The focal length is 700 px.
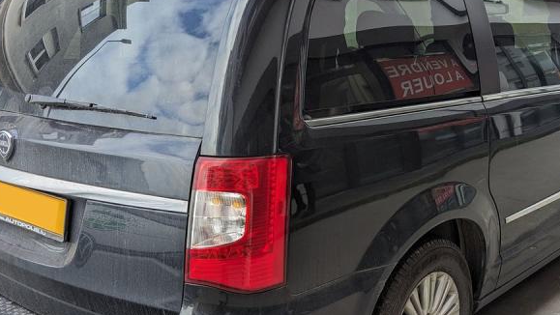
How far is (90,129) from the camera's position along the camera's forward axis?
217 centimetres

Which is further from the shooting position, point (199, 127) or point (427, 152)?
point (427, 152)

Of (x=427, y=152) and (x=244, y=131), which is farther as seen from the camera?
(x=427, y=152)

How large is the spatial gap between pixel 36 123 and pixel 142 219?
0.59m

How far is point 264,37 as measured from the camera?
2027 mm

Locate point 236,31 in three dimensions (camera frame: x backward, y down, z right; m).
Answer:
(-2.01, -0.36, -0.12)

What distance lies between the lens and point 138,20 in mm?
2234

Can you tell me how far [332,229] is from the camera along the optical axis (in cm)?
213

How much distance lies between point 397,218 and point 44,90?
1.26m

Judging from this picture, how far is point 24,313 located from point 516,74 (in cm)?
224

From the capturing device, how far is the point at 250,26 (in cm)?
202

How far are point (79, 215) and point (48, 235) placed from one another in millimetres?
169

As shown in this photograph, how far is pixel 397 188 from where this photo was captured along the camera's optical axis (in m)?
2.34

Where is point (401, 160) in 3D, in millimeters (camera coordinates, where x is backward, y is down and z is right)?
(-2369, 12, 419)

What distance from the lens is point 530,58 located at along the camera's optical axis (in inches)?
126

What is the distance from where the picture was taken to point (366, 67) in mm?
2340

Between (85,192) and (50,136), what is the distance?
254 millimetres

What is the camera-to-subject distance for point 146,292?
203 centimetres

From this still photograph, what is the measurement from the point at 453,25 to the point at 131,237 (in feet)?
5.02

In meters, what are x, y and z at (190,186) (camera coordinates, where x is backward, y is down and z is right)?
(-1.95, 0.08, -0.25)
